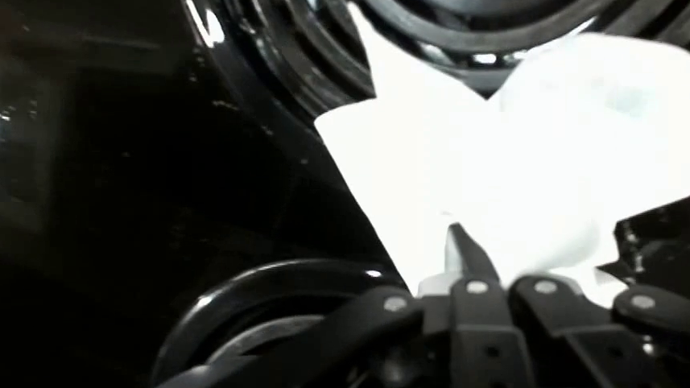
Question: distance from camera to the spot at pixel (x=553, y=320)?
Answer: 11.1 cm or so.

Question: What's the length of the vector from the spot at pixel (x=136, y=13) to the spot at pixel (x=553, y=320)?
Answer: Best guess: 20.7 cm.

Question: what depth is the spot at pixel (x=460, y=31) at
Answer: 19.3 cm or so.

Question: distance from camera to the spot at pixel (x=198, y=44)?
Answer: Maybe 23.7 cm.

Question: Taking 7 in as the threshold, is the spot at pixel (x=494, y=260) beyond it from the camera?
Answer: No

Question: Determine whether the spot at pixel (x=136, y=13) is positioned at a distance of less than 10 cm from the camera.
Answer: No

